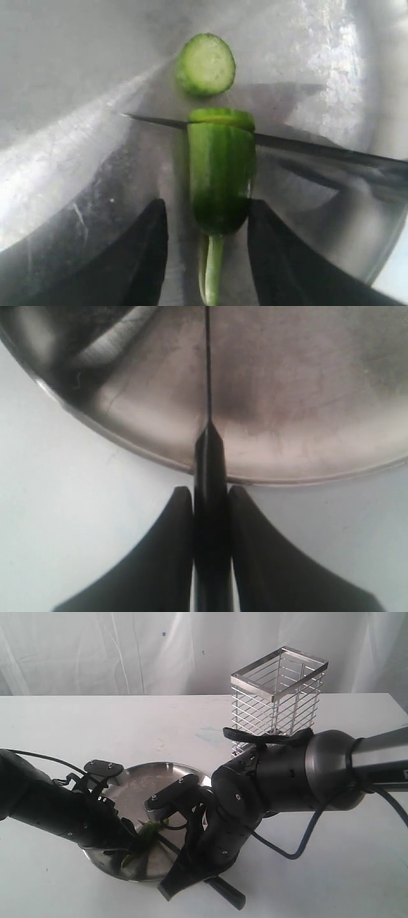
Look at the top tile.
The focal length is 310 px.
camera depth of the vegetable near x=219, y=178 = 11 cm
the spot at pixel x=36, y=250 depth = 11 cm
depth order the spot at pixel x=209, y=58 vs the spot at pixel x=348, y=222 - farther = The spot at pixel x=348, y=222
